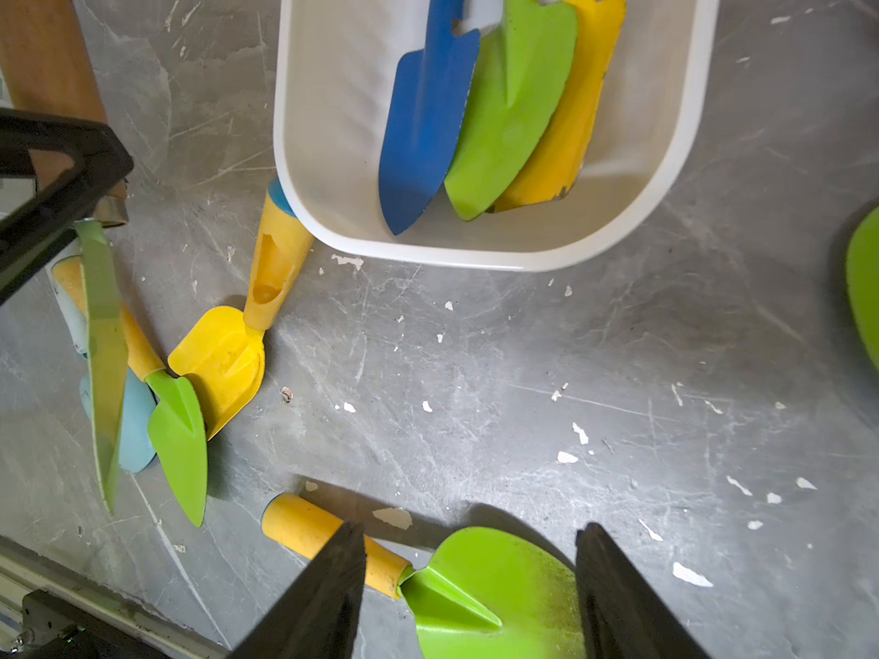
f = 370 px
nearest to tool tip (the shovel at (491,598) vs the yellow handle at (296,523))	shovel
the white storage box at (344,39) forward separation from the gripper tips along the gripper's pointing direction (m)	0.160
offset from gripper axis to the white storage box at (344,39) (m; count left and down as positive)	[0.058, -0.126]
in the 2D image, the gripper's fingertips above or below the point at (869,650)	above
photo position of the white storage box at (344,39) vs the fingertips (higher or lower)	higher
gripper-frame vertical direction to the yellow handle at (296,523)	down
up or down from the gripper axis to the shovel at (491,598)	down
